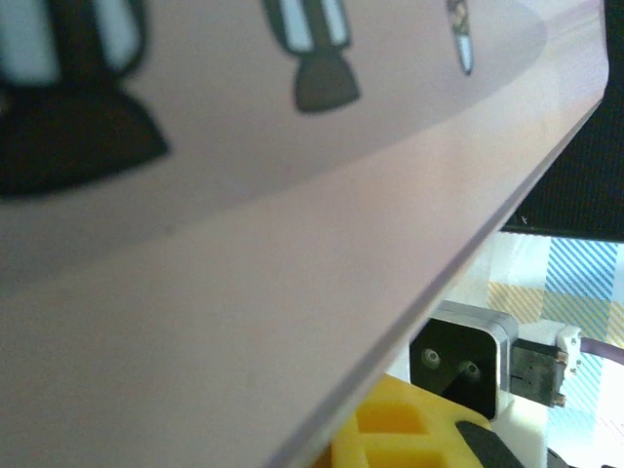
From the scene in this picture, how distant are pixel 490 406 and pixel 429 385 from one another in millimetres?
28

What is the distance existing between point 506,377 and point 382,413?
4.45 inches

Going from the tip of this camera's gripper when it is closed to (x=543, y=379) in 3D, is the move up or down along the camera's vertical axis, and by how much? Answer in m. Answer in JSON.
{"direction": "down", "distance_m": 0.021}

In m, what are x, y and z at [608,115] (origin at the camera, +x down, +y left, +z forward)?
(-0.134, -0.338, 0.424)

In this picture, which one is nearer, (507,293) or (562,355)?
(562,355)

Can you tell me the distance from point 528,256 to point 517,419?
1.868ft

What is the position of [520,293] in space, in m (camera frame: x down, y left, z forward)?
(0.100, -0.363, 0.645)

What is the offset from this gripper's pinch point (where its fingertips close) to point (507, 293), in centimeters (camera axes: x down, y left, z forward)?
(6.6, -34.6, 56.3)

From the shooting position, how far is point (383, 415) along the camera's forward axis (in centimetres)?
6.8

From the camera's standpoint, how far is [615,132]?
1.384 feet

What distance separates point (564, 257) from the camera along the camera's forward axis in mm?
613

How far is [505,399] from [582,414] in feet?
1.920

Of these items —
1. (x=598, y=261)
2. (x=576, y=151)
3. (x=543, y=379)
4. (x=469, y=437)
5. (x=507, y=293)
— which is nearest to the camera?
(x=469, y=437)

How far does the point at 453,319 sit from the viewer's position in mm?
165

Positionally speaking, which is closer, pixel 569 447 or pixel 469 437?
pixel 469 437

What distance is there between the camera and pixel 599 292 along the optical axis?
0.583 m

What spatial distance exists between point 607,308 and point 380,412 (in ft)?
2.226

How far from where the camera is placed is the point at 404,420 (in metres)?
0.065

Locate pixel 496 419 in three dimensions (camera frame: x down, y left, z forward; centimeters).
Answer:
(7.6, -7.9, 15.7)

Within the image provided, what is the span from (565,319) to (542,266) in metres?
0.088

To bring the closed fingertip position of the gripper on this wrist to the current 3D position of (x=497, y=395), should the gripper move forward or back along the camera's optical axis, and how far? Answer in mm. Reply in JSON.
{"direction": "forward", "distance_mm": 62}

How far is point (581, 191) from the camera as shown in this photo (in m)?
0.445

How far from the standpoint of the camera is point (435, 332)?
0.170m

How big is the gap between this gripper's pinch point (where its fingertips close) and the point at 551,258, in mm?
666

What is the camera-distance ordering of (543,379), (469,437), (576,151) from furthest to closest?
(576,151) → (543,379) → (469,437)

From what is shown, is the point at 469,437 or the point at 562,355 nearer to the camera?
the point at 469,437

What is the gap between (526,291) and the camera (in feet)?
2.096
